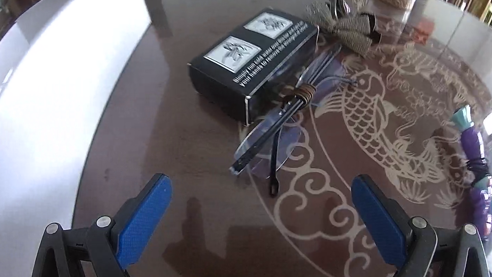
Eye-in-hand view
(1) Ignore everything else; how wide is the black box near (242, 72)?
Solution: ~5.8 cm
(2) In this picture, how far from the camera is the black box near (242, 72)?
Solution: ~14.0 cm
